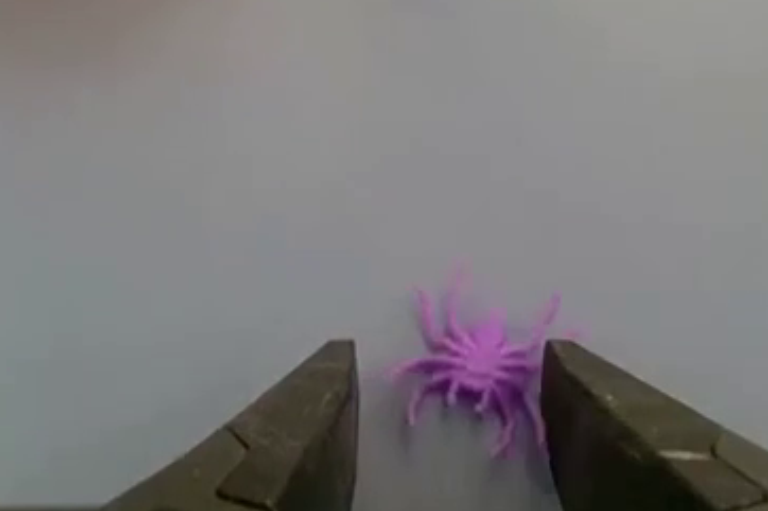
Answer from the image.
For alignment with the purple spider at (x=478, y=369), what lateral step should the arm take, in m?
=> right 0.005 metres
